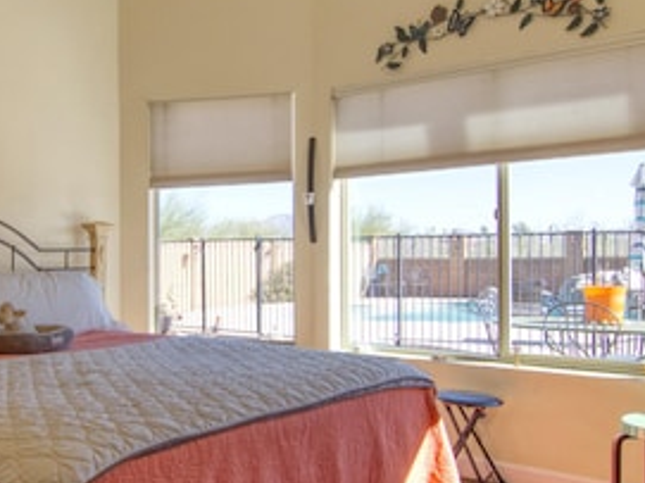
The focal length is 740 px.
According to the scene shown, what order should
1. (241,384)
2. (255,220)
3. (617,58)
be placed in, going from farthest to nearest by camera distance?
(255,220)
(617,58)
(241,384)

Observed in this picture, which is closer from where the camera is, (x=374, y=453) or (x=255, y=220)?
(x=374, y=453)

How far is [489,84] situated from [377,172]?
2.33 feet

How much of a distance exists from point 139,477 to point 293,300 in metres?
2.78

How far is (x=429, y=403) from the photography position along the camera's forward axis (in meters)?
2.94

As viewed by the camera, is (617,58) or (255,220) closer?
(617,58)

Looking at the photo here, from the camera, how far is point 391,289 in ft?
14.3

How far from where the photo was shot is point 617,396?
3.69 m

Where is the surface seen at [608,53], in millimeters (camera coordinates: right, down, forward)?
(1270, -865, 3775)

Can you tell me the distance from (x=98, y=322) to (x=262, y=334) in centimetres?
114

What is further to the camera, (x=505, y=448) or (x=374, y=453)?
(x=505, y=448)

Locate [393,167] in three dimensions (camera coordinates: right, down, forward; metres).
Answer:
(0.36, -0.40, 4.21)

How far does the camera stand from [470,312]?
165 inches

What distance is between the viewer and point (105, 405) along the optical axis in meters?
1.97

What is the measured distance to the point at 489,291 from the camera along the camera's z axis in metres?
4.13

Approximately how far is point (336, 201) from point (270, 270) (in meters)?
0.59

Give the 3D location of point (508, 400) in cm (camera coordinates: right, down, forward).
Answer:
(88, 79, 395)

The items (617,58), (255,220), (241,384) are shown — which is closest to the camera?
(241,384)

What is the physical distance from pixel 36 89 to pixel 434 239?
95.4 inches

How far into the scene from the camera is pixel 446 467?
2978 mm

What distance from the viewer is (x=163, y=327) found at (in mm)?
4661

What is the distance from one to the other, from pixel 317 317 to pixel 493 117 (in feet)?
4.63

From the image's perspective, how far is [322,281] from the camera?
433cm
